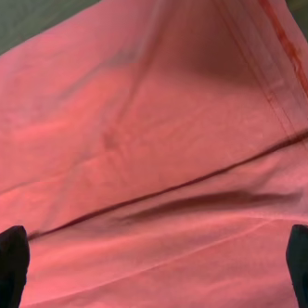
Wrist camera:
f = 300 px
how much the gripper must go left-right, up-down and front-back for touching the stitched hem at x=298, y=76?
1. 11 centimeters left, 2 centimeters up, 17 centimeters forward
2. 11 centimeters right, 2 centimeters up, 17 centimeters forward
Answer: 2
